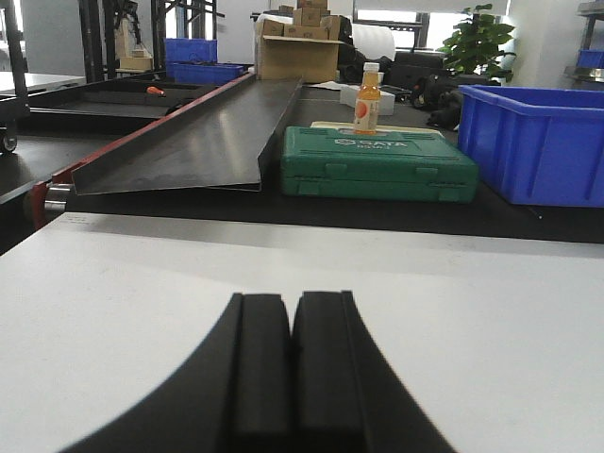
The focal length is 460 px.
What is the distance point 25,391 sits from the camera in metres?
0.412

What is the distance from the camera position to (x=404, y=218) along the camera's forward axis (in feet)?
2.666

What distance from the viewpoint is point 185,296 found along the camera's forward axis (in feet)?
1.880

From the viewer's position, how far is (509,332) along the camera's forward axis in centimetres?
53.3

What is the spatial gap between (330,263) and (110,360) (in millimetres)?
326

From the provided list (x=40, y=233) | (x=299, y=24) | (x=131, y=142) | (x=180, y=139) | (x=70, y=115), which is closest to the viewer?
(x=40, y=233)

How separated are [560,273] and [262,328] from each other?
70.5 cm

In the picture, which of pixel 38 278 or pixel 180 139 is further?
pixel 180 139

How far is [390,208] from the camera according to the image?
0.824 m

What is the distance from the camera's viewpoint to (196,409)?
75mm

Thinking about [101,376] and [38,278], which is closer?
[101,376]

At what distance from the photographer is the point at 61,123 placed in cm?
170.8

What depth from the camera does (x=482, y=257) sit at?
0.718 m

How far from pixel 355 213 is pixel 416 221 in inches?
4.19

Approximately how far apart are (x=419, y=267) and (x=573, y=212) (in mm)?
349

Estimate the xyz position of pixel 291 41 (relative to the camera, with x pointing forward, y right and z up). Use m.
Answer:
(2.626, 0.006, 0.920)

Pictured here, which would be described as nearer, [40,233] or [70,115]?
[40,233]

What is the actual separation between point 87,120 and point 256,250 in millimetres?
1265

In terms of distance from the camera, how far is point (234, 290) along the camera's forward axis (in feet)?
1.941

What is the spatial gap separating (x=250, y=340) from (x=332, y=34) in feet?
9.429

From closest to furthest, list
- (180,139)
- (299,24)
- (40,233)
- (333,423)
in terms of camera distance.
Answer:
(333,423), (40,233), (180,139), (299,24)

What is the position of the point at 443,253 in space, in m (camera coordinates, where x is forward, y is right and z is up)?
(0.727, 0.238, -0.076)

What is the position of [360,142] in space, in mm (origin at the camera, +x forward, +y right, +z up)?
(917, 138, 122)
